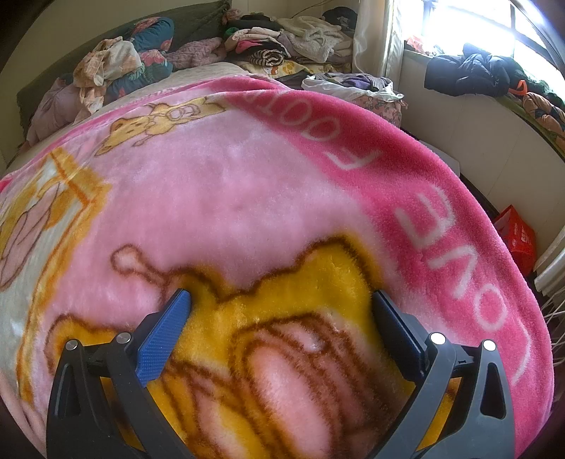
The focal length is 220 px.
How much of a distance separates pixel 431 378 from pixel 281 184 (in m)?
0.129

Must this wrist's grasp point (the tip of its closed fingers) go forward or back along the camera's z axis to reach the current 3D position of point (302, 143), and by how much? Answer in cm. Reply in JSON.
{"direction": "forward", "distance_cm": 4.3}

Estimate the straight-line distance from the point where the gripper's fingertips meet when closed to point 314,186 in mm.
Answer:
68

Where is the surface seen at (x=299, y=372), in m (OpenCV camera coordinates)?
(0.007, 0.055, 0.071)

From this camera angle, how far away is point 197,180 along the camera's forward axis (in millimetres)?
144

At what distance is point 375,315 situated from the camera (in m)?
0.084

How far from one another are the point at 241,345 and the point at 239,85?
0.415 meters

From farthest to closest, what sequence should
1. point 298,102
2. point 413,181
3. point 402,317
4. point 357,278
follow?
point 298,102, point 413,181, point 357,278, point 402,317

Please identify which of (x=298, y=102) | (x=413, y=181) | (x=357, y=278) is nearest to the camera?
(x=357, y=278)

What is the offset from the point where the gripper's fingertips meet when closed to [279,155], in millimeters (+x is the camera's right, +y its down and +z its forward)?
(-2, -95, 31)

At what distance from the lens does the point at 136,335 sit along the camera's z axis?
0.201ft

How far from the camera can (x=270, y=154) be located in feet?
0.535

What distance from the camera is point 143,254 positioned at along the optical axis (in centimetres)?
10.2

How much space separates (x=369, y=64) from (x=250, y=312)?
5.291ft

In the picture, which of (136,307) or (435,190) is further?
(435,190)

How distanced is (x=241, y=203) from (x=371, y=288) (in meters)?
0.086

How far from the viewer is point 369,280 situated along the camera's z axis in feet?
0.307

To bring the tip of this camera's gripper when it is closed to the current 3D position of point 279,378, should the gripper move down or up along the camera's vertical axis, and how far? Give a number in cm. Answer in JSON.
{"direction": "down", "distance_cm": 2.0}

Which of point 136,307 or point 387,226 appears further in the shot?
point 387,226

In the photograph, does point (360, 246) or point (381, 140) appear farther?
point (381, 140)

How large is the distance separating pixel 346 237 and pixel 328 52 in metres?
1.447

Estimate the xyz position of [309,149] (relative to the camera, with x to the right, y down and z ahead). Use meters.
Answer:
(0.023, -0.066, 0.165)

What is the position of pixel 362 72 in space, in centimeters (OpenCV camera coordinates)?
(53.7, -105.1, 106.9)

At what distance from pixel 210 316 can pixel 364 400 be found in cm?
7.4

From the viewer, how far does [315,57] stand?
3.396 ft

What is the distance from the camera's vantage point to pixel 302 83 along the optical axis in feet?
3.497

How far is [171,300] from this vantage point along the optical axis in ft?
0.265
